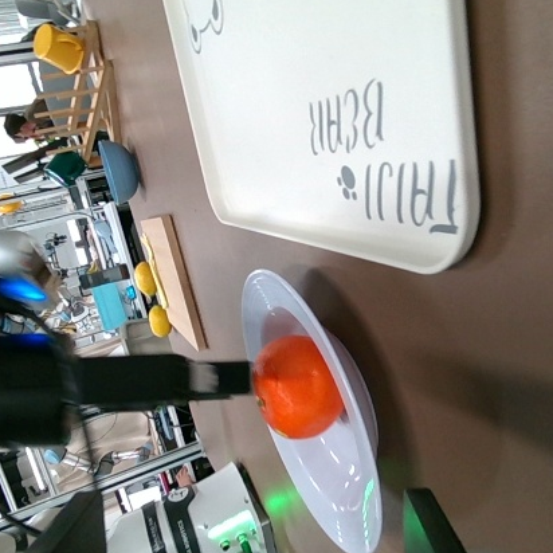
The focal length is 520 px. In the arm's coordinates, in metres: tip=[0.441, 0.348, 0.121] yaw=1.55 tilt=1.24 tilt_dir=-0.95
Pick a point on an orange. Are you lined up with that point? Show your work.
Orange: pixel (295, 389)
Spot straight below the gripper: (540, 379)
Offset right in the picture ≈ -0.127 m
Offset up in the picture ≈ -0.121 m
Picture right, in the arm's axes = (cos(yaw), sin(yaw)) = (cos(1.55), sin(1.55)) = (0.021, 1.000)
Picture up, in the arm's axes = (-sin(yaw), cos(yaw)) = (-1.000, 0.021)
Move = offset right × picture right + offset up × picture up = -0.127 × (0.021, 1.000) + (-0.121) × (-1.000, 0.021) = (0.118, -0.130) m
Goal = tip + move = (0.441, 0.348) + (0.118, -0.130) = (0.559, 0.218) m
Length of the move = √(0.118² + (-0.130)²) = 0.176 m
Lined up (within 0.02 m)? 0.176 ≥ 0.02, so no
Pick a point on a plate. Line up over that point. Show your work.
Plate: pixel (332, 470)
Spot straight below the gripper: (540, 379)
Offset right in the picture ≈ -0.113 m
Offset up in the picture ≈ -0.219 m
Picture right, in the arm's axes = (cos(yaw), sin(yaw)) = (cos(1.55), sin(1.55)) = (0.021, 1.000)
Picture up, in the arm's axes = (-sin(yaw), cos(yaw)) = (-1.000, 0.021)
Move = offset right × picture right + offset up × picture up = -0.113 × (0.021, 1.000) + (-0.219) × (-1.000, 0.021) = (0.217, -0.118) m
Goal = tip + move = (0.441, 0.348) + (0.217, -0.118) = (0.658, 0.230) m
Length of the move = √(0.217² + (-0.118)²) = 0.247 m
Lined up already (within 0.02 m)? 0.247 ≥ 0.02, so no
